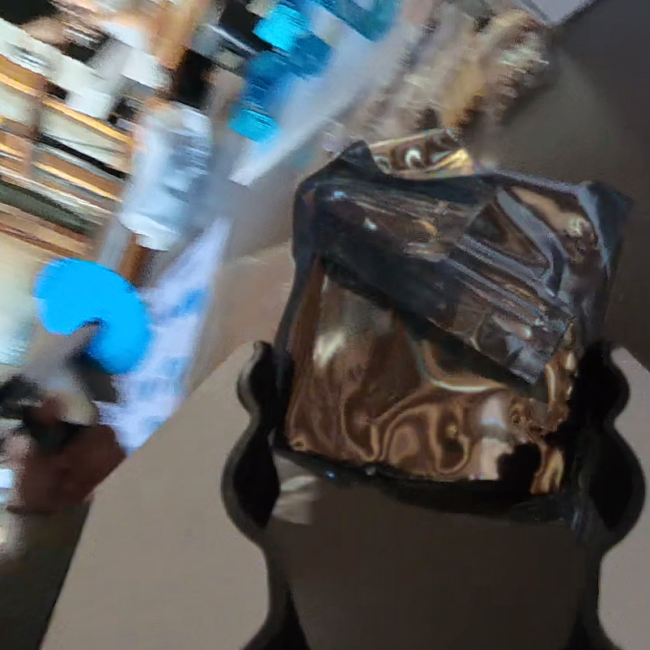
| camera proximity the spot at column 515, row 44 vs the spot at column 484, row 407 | the spot at column 484, row 407 |
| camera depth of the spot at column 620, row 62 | 21.7cm |
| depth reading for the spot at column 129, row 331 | 47.9cm |
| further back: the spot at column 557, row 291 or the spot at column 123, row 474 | the spot at column 557, row 291 |
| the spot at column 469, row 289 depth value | 12.9cm |
